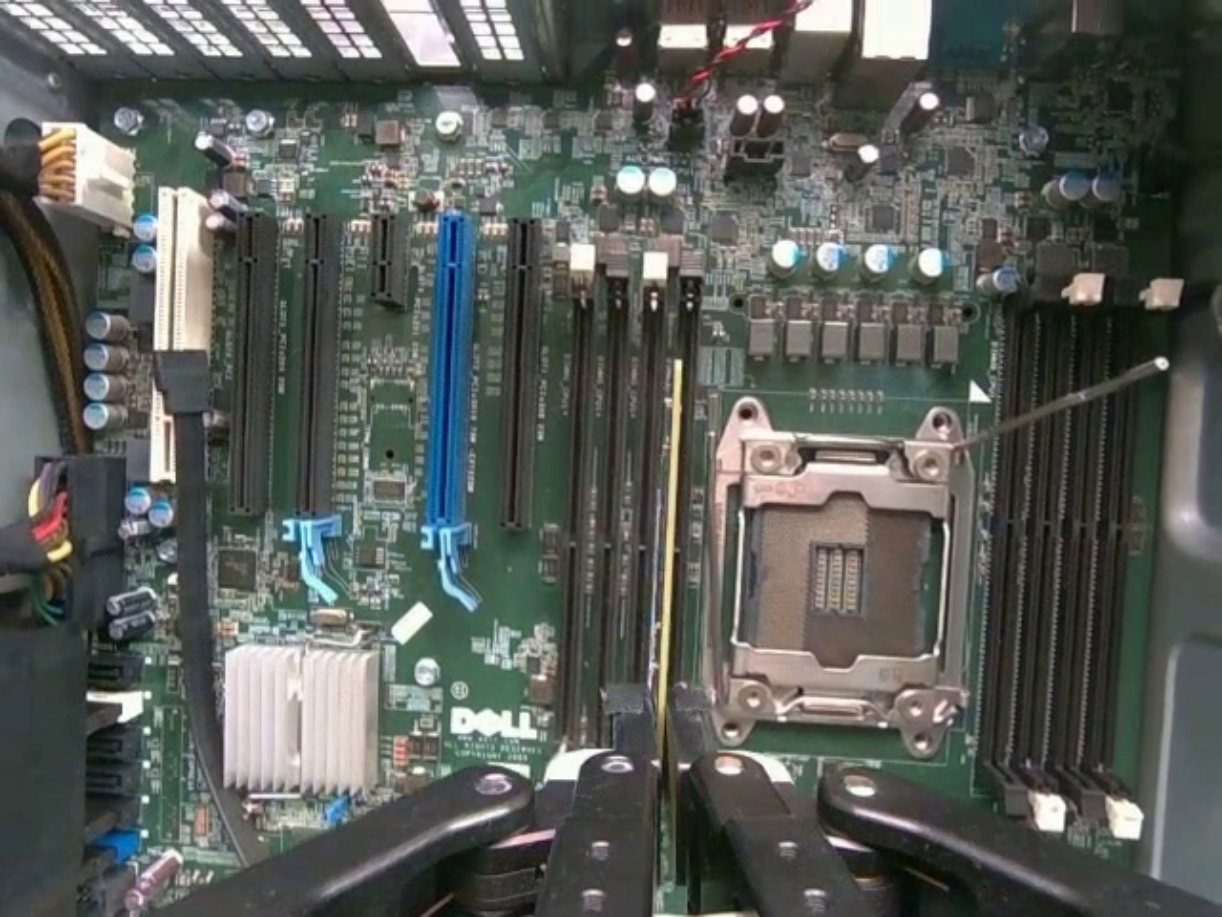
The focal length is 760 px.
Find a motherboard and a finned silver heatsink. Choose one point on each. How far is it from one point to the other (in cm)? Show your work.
Motherboard: pixel (608, 381), depth ~ 22.2 cm
Finned silver heatsink: pixel (298, 702), depth ~ 22.5 cm
Gap in the image plane ~ 13.4 cm
Depth gap = 22.5 - 22.2 = 0.3 cm
Total distance = sqrt(gap in the image plane**2 + depth gap**2) = sqrt(13.4**2 + 0.3**2) = 13.4 cm
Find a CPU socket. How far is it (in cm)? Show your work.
Pixel: (842, 533)
Edge pixels: (832, 722), (847, 436)
Size in pixels = sqrt((847 - 832)**2 + (722 - 436)**2) = 286 px
Physical size ~ 8.3 cm
Distance = focal length * physical size / size in pixels = 760 * 8.3 / 286 = 22.1 cm
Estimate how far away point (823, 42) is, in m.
0.197
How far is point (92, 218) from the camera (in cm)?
22.3
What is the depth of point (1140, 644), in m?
0.218
